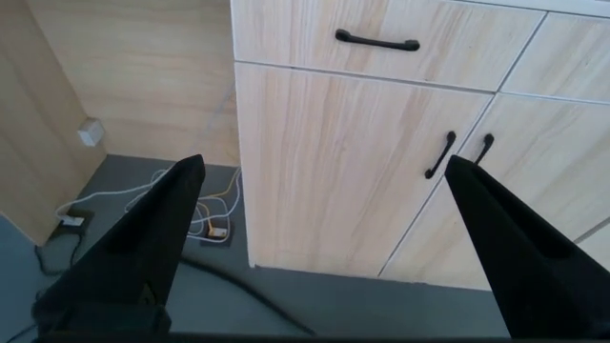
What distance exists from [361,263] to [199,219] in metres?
0.641

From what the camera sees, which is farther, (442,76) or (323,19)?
(442,76)

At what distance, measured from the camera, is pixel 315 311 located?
108.5 cm

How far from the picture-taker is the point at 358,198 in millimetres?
776

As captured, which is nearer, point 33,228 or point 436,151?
point 436,151

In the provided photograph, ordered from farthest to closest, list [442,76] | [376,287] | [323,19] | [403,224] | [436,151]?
[376,287], [403,224], [436,151], [442,76], [323,19]

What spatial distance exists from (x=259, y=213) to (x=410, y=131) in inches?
17.19

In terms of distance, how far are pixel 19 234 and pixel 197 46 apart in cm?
92.7

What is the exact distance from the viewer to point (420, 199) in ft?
2.522

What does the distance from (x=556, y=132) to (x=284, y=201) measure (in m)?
0.565

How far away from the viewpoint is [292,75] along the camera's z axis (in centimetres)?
51.9

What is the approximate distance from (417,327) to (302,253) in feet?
1.493

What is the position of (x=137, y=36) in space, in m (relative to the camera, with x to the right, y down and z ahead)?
(-0.538, -0.444, 1.012)

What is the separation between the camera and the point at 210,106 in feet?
3.947

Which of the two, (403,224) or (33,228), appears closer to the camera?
(403,224)

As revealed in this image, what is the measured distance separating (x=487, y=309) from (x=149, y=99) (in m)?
1.419

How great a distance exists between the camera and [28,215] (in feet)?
3.463

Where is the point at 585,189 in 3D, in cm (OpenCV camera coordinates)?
(61.3, 2.4, 73.1)

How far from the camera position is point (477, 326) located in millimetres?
1086

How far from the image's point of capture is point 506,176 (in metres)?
0.695

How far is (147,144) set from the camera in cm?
137.3

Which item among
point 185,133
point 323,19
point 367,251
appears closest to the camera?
point 323,19

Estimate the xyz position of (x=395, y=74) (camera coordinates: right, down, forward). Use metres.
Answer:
(0.136, -0.162, 0.511)
